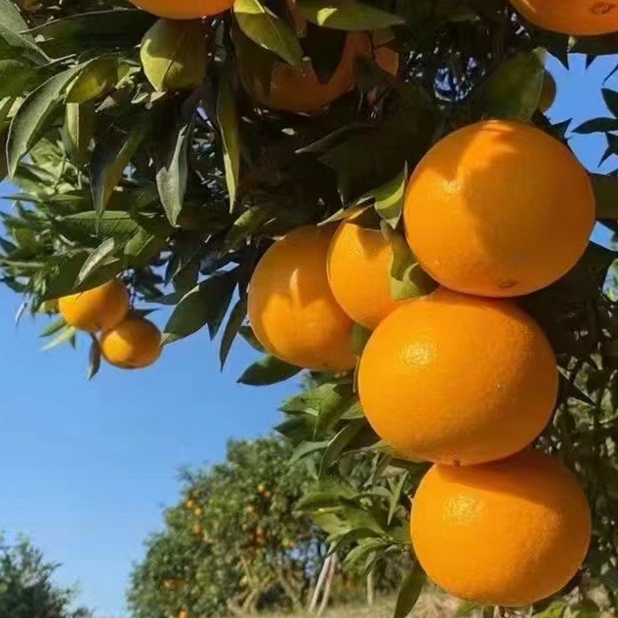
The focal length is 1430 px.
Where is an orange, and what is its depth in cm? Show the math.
Pixel: (458, 380)
Edges: (358, 377), (555, 382)
Size in the image = √((555 - 358)² + (382 - 377)²) = 197 px
Real size ≈ 8.3 cm
Distance from the camera = focal length · real size / size in the image = 1430 · 8.3 / 197 = 60.2 cm
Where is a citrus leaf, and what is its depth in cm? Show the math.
Pixel: (228, 133)
Edges: (225, 69), (233, 210)
Size in the image = √((233 - 225)² + (210 - 69)²) = 141 px
Real size ≈ 6.2 cm
Distance from the camera = focal length · real size / size in the image = 1430 · 6.2 / 141 = 62.9 cm
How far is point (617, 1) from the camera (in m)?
0.577
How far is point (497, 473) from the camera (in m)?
0.649
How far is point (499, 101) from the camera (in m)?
0.631
